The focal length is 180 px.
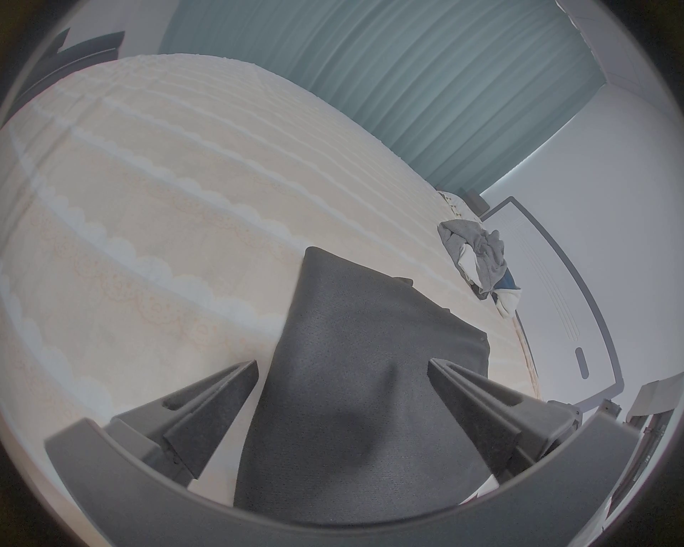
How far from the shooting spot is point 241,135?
19.1 cm

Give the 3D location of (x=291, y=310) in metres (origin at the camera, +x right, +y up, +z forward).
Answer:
(-0.033, -0.025, 0.122)

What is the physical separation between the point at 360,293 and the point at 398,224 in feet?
0.732

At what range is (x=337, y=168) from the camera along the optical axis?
30.2cm

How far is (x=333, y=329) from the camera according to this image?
0.118 metres

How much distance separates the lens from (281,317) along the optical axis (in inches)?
4.57

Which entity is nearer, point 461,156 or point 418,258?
point 418,258

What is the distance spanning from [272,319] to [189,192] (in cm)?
12.2

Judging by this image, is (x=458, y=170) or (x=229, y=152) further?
(x=458, y=170)

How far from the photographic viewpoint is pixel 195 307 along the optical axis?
0.087m

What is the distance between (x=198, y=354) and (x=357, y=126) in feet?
3.536

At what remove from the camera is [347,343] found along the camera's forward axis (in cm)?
11.8

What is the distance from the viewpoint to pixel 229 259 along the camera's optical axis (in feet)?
0.373

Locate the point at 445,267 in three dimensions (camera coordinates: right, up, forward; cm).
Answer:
(22.7, 1.1, 36.7)

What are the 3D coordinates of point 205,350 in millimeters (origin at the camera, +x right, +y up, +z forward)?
(-72, -41, 80)

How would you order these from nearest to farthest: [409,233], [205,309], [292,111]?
[205,309] → [409,233] → [292,111]

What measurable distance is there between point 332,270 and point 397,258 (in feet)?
0.453

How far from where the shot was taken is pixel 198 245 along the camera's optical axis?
0.104 m

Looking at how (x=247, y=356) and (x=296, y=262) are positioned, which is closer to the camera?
(x=247, y=356)

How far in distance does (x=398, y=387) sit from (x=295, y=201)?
19.7cm

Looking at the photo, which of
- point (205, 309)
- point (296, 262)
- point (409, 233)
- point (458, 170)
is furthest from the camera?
point (458, 170)

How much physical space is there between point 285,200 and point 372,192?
210mm

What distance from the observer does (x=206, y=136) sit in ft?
0.505
